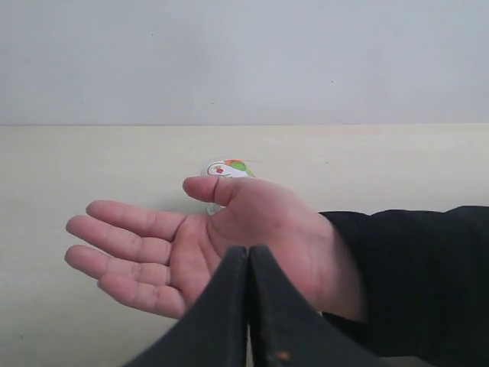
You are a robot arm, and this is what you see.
Measure the gap from the fingertips to the palm located at (190, 252). Use inches. Leave out the unit. -> 4.5
What would it take, sideways and vertically, for the arm to point at the dark sleeve located at (412, 275) in inches? -> right: 3.6 and down: 2.1
What's the forward offset of the dark sleeve located at (412, 275) from the fingertips along the tool axis in inches? Leave out the unit. -> 2.8
